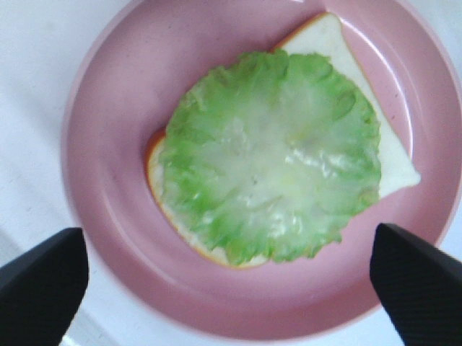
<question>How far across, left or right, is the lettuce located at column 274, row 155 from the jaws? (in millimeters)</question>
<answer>right: 23</answer>
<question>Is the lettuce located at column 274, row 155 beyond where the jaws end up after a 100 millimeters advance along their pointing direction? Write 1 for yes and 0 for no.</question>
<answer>0</answer>
